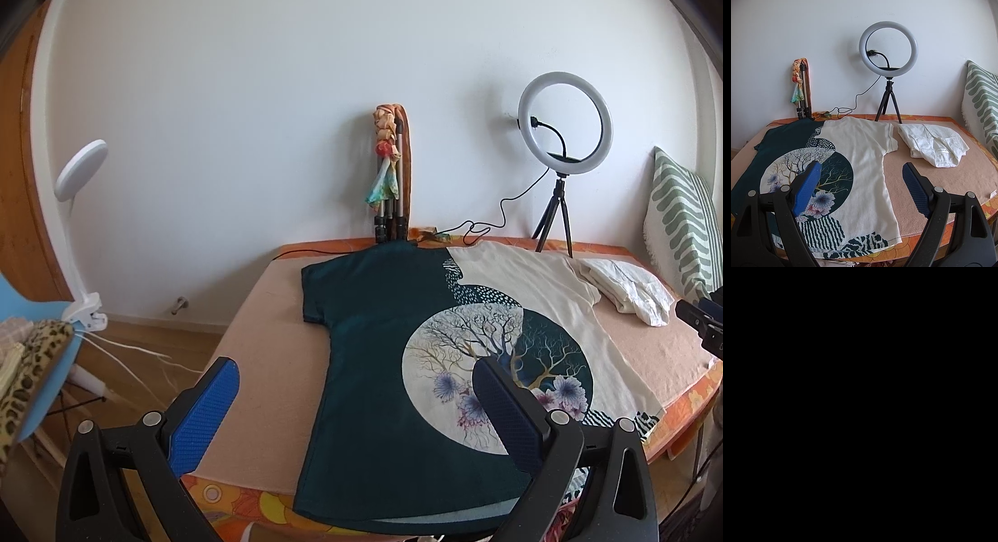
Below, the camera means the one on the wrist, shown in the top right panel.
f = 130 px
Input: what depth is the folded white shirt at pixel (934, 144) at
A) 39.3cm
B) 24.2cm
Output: A
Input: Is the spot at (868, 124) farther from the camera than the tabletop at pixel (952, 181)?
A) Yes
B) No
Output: A
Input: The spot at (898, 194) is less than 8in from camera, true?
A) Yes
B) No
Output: B
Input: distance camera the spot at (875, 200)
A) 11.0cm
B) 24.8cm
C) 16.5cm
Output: B
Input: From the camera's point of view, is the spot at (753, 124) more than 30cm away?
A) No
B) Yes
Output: B
